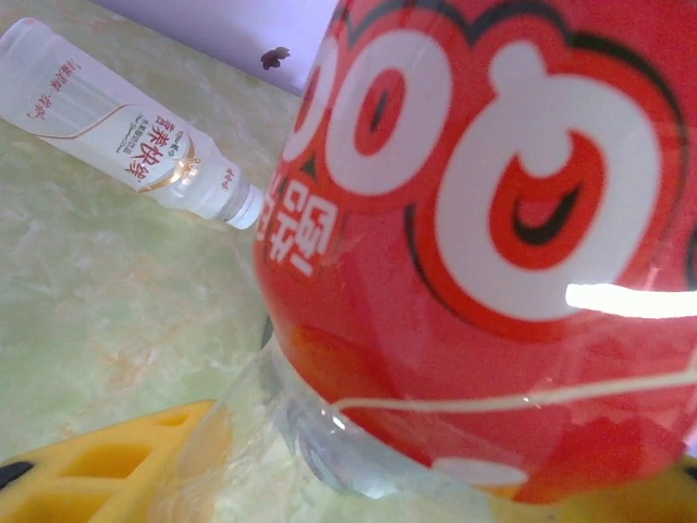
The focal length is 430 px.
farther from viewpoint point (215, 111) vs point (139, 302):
Point (215, 111).
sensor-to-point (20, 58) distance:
256 mm.
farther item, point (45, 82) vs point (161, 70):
Point (161, 70).
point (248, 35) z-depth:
527 mm.
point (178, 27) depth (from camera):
480 mm.
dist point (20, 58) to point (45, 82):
17 mm.
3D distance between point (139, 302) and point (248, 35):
381 mm.
